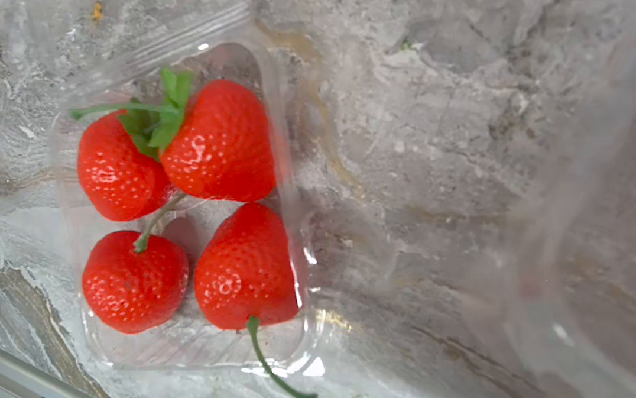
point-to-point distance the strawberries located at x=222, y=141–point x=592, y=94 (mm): 106
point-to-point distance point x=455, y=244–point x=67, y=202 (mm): 181
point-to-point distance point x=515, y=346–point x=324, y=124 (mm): 93
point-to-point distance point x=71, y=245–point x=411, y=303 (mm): 167
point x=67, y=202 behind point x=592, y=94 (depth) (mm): 65
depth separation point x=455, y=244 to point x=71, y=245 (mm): 54
